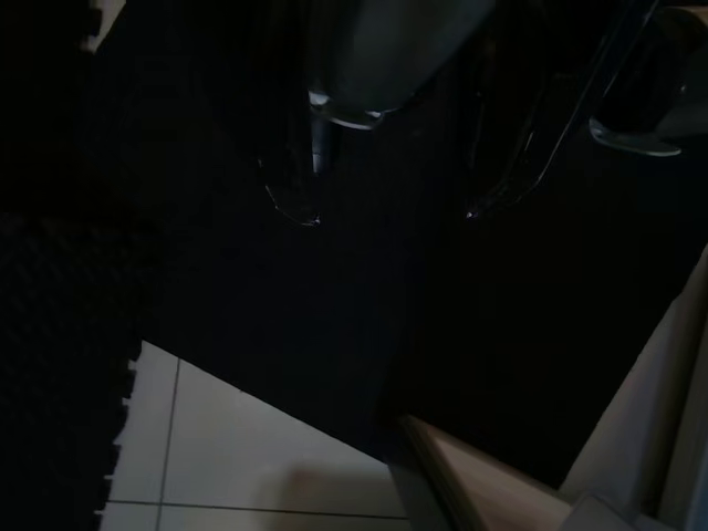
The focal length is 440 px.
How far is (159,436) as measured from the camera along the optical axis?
0.662 metres

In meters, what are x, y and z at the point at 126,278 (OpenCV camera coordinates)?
(-0.306, 0.006, 0.576)

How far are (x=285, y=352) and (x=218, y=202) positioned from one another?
24.5 centimetres

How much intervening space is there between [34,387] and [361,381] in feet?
1.404

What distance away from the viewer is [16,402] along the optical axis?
1.515 ft

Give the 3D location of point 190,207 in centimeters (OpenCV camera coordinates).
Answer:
(-23.6, -9.5, 62.0)

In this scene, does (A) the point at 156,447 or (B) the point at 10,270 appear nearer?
(B) the point at 10,270

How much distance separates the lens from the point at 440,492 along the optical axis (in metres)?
0.434

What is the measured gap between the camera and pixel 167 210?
0.614 metres

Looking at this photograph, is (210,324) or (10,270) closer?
(10,270)

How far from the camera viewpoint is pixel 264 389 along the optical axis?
26.61 inches

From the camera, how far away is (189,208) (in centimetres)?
62.0

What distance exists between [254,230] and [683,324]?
2.506 feet

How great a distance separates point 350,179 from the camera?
648mm

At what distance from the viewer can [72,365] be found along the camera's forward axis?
52.3 centimetres

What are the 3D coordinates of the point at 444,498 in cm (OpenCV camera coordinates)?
(8.6, 22.0, 42.3)

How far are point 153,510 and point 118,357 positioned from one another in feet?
0.876

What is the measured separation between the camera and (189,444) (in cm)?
67.0

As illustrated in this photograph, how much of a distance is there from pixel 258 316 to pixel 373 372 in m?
0.201

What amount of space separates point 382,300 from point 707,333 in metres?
0.568

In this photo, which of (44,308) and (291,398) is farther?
(291,398)
